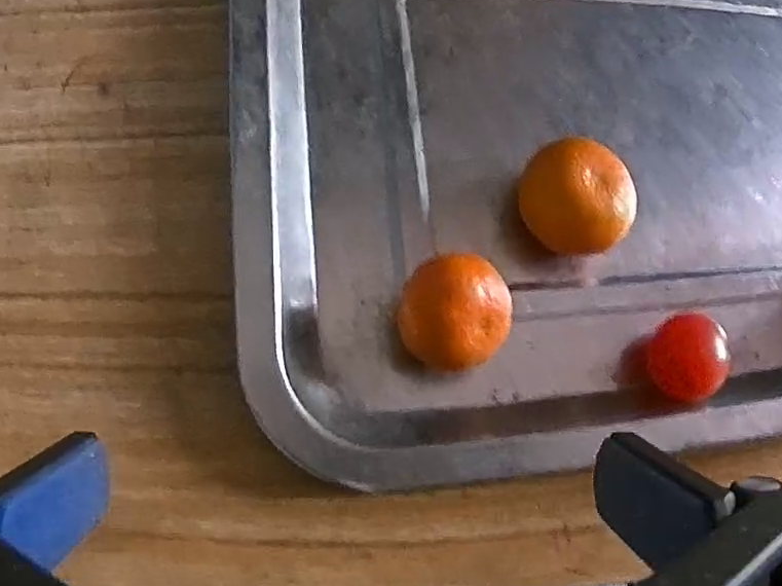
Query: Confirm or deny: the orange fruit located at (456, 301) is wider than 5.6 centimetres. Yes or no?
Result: No
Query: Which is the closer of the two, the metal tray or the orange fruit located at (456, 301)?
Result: orange fruit
